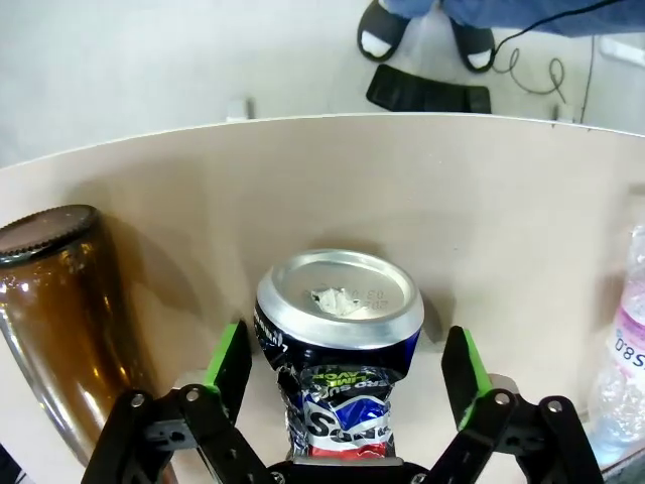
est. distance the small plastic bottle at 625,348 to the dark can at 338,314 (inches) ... 6
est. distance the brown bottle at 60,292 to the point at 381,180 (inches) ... 4
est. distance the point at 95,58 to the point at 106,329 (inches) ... 41
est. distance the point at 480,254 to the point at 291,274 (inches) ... 3
